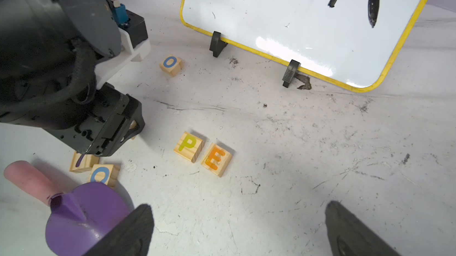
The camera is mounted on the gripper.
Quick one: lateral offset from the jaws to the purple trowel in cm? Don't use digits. Seventeen centimetres left.
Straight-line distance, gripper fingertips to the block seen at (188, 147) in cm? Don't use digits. Sixteen centimetres.
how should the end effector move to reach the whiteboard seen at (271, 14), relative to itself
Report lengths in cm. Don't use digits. Five centimetres right; eight centimetres up; twenty-five centimetres forward.
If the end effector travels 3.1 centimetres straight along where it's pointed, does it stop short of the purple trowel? Yes.
